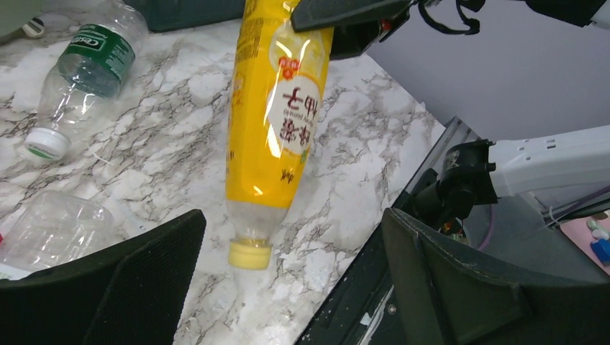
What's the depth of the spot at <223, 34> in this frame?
Approximately 53.9 cm
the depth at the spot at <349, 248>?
Approximately 43.5 cm
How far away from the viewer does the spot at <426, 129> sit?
Approximately 65.5 cm
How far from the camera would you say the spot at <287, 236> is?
Approximately 40.4 cm
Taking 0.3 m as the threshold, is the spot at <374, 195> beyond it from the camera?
Yep
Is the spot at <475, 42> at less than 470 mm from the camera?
Nope
